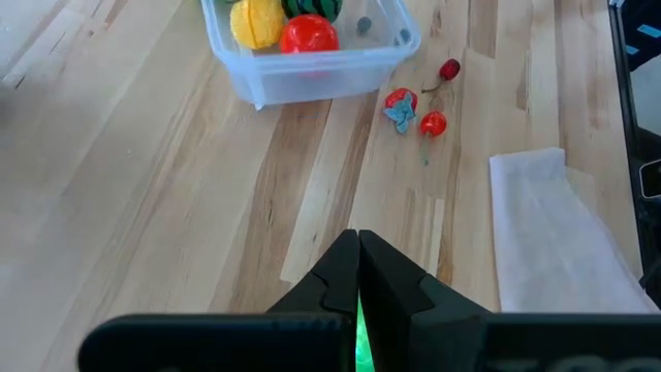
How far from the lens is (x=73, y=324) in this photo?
222 millimetres

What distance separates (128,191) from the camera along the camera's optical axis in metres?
0.259

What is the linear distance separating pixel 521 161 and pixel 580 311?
152mm

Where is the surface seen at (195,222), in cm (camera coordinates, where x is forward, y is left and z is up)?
(26.2, 10.8, -2.7)

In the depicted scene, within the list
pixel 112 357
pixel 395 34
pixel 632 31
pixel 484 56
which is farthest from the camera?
pixel 632 31

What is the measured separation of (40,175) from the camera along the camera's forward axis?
24.9cm

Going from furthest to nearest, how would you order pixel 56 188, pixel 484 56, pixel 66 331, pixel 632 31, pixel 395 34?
pixel 632 31 → pixel 484 56 → pixel 395 34 → pixel 56 188 → pixel 66 331

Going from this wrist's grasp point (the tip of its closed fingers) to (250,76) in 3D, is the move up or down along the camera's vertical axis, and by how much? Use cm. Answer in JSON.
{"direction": "up", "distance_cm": 10.2}

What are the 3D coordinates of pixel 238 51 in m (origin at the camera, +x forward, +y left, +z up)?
(0.325, 0.093, 0.134)

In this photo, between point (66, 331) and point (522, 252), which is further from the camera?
point (522, 252)

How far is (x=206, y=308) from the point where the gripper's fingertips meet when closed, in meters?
0.182

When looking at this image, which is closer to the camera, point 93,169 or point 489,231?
point 93,169

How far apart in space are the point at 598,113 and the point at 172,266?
506 mm

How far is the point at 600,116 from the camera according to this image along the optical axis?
1.360 ft

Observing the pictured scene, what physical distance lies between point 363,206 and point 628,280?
274 millimetres

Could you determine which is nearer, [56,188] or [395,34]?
[56,188]

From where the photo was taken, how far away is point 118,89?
0.286m

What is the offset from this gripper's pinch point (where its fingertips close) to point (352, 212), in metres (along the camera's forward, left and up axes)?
(0.185, -0.007, -0.002)

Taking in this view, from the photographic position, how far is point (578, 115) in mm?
405

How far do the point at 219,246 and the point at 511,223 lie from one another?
0.271 m

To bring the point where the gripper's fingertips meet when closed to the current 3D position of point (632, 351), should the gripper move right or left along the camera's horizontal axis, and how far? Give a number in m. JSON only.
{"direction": "right", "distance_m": 0.022}

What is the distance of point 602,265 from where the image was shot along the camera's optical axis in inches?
12.82

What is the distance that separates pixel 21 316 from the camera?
218 mm

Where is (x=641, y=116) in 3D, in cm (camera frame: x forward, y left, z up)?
(43.2, -40.3, 9.4)

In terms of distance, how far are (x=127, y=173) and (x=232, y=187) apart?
8.2cm

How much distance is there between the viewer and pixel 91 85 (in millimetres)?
282

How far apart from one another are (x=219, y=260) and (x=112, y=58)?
0.679 ft
